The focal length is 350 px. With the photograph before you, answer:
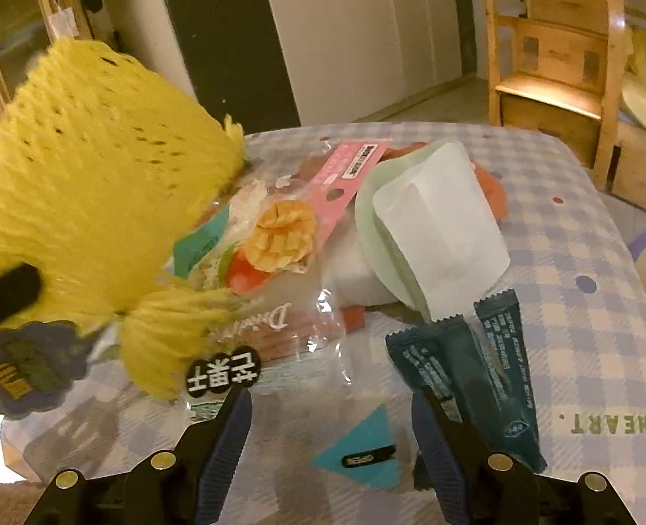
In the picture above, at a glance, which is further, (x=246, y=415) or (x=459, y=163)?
(x=459, y=163)

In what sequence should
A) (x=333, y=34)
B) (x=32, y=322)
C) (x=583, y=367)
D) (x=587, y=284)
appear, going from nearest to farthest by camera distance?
1. (x=32, y=322)
2. (x=583, y=367)
3. (x=587, y=284)
4. (x=333, y=34)

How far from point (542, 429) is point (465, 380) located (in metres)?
0.05

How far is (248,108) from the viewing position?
43.80 inches

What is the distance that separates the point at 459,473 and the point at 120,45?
162.4 cm

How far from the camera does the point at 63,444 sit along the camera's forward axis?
14.6cm

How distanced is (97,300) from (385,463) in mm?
134

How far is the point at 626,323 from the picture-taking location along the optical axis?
137 mm

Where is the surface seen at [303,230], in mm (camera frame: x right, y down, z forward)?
(-8, -14, 147)

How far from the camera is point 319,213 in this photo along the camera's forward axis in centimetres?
15.5

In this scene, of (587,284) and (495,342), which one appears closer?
(495,342)

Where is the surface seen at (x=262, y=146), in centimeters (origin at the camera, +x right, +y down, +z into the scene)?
(-7.7, -14.9, 42.2)

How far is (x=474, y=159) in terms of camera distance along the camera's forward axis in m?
0.30

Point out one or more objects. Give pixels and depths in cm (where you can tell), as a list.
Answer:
- net (90, 194)
- clear plastic wrapper (269, 330)
- dark tag (22, 369)
- pink packet (349, 172): 16.9 cm
- blue checked cloth (596, 318): 14.4 cm
- white pouch (438, 229): 14.5 cm

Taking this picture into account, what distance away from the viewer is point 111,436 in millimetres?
147

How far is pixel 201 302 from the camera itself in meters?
0.14

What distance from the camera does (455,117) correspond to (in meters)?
1.56

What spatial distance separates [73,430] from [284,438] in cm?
14.1
